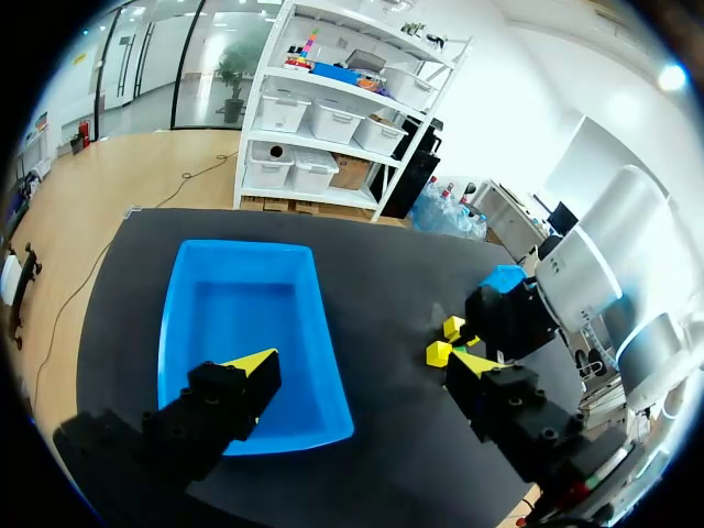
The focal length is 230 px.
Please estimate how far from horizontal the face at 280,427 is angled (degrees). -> Roughly 0 degrees.
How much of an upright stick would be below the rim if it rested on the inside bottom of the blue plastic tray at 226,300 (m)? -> Roughly 0.071 m.
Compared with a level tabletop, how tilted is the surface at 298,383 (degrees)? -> Roughly 1 degree.
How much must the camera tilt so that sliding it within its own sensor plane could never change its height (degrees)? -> Roughly 48 degrees.
